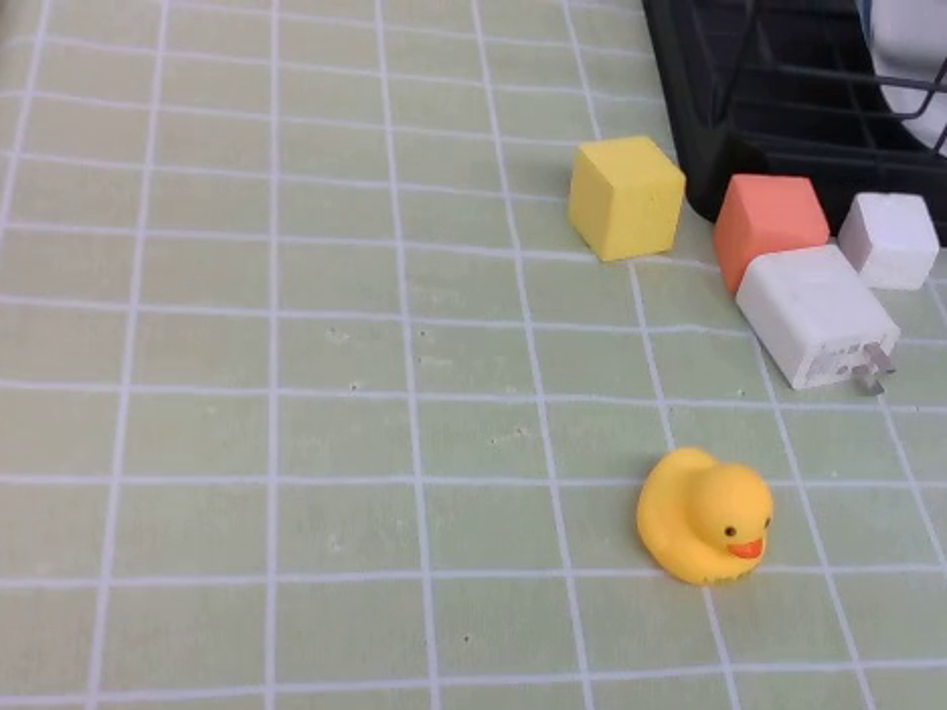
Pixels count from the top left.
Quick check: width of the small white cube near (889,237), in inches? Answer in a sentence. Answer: Measured across, the small white cube near (889,237) comes to 1.7 inches.
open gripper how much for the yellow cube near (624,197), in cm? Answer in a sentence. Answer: For the yellow cube near (624,197), the width is 4.9 centimeters.
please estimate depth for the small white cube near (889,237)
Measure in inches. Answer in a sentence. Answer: Along the camera's viewing axis, the small white cube near (889,237) is 21.1 inches out.
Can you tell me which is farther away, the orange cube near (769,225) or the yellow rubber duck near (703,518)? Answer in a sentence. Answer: Of the pair the orange cube near (769,225) and the yellow rubber duck near (703,518), the one farther out is the orange cube.
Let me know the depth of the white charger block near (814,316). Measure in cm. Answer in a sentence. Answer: From the viewpoint of this photo, the white charger block near (814,316) is 48.7 centimeters away.
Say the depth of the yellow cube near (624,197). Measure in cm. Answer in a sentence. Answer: From where the picture was taken, the yellow cube near (624,197) is about 49.9 centimeters away.
